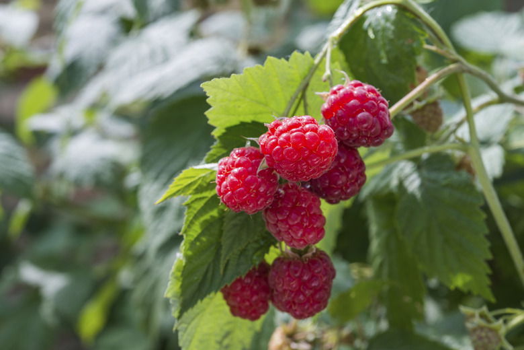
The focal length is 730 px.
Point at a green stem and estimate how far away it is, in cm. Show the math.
Location: (416, 153)
Opposite edges: (365, 165), (466, 145)
Size in pixels = √((466 − 365)² + (165 − 145)²) = 103 px
Real size ≈ 3.1 cm
Distance from the camera = focal length × real size / size in pixels = 730 × 3.1 / 103 = 22.0 cm
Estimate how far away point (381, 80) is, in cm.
23.0
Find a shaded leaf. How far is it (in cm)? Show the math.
Location: (445, 225)
Opposite edges: (421, 162), (488, 299)
Size in pixels = √((488 − 421)² + (299 − 162)²) = 153 px
Real size ≈ 5.1 cm
Distance from the camera = focal length × real size / size in pixels = 730 × 5.1 / 153 = 24.3 cm
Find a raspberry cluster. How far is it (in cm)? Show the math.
Location: (301, 200)
Opposite edges: (250, 318), (347, 79)
Size in pixels = √((347 − 250)² + (318 − 79)²) = 258 px
Real size ≈ 6.9 cm
Distance from the camera = focal length × real size / size in pixels = 730 × 6.9 / 258 = 19.5 cm
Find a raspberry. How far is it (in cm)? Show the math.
Location: (298, 147)
Opposite edges: (258, 141), (336, 153)
Size in pixels = √((336 − 258)² + (153 − 141)²) = 79 px
Real size ≈ 2.0 cm
Distance from the camera = focal length × real size / size in pixels = 730 × 2.0 / 79 = 18.5 cm
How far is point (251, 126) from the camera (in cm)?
21.5
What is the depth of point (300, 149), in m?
0.18
